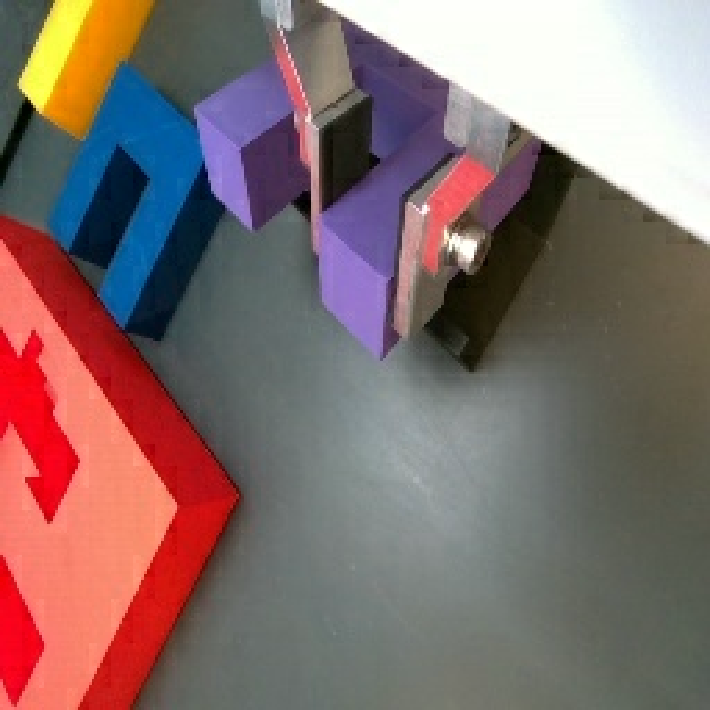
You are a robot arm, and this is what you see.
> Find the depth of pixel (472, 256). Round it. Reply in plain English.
The distance from the camera to pixel (472, 256) is 5 in.
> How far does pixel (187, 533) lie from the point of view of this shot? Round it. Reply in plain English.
The picture puts pixel (187, 533) at a depth of 9 in.
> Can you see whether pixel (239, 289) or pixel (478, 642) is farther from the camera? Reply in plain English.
Of the two, pixel (239, 289) and pixel (478, 642), the farther is pixel (239, 289).
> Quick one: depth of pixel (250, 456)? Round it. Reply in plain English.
Pixel (250, 456) lies at roughly 10 in from the camera.
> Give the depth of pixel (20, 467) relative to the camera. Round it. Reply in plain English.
Pixel (20, 467) sits 10 in from the camera.
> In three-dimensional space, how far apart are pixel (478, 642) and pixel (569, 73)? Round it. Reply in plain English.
From pixel (478, 642) to pixel (569, 73) it is 8 in.
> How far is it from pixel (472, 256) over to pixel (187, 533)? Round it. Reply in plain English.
The actual distance between pixel (472, 256) and pixel (187, 533) is close to 7 in.
